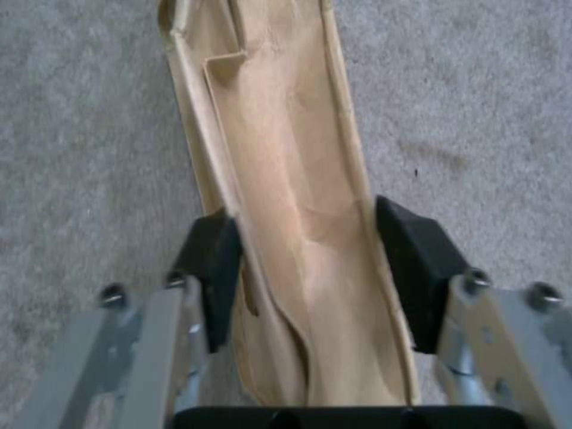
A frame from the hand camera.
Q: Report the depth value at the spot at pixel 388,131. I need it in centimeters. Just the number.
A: 17.0
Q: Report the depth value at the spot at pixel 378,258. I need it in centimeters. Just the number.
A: 13.5
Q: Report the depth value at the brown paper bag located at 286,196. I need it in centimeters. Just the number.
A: 14.1
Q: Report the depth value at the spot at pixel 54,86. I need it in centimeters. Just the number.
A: 15.1
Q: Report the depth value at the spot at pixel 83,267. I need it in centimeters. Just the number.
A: 15.1
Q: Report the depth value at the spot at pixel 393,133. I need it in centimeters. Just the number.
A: 17.0
